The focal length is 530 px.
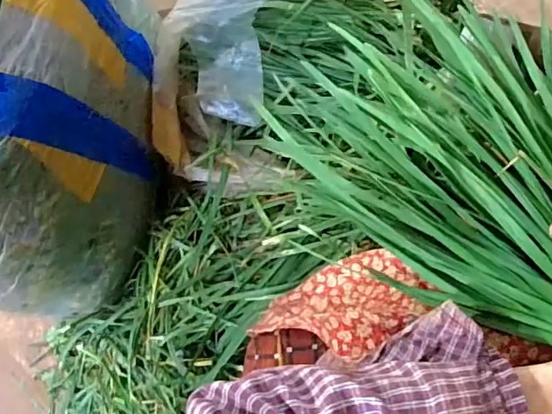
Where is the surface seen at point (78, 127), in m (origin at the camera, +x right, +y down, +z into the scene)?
(-0.232, -0.083, 0.580)

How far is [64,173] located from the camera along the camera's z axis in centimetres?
54.8

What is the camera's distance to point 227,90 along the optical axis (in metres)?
0.694

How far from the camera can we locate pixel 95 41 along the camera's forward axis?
1.945ft

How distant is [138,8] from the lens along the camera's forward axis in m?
0.746

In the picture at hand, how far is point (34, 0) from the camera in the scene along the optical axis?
1.587 feet

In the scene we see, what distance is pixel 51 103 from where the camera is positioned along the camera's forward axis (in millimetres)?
523

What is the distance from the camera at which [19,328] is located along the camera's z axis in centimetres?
97.3

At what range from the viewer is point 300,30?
66.5 cm

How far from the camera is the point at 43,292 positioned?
668 mm

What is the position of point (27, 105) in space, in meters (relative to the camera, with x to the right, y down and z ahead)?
(-0.252, -0.090, 0.480)
